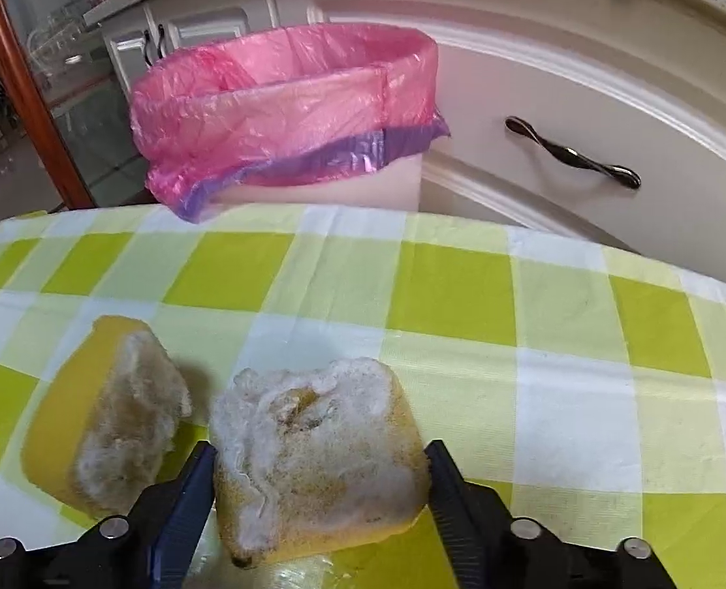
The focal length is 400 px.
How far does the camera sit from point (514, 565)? That's 6.5 cm.
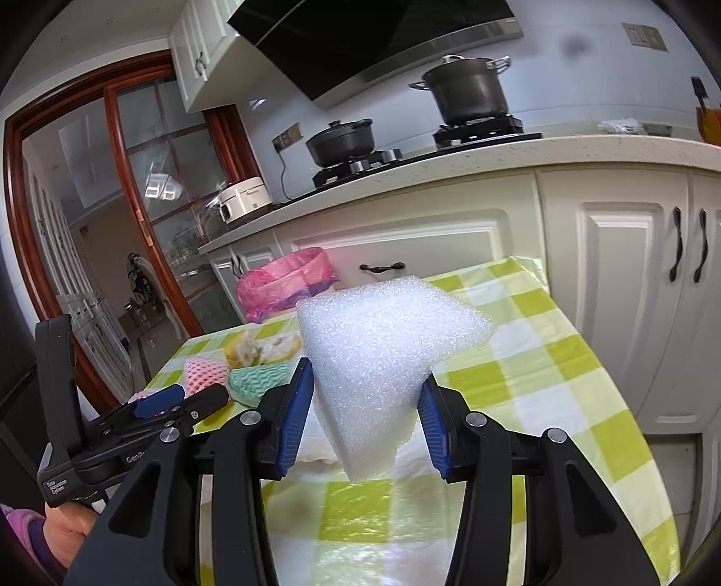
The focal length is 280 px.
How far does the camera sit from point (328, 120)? That's 112.1 cm.
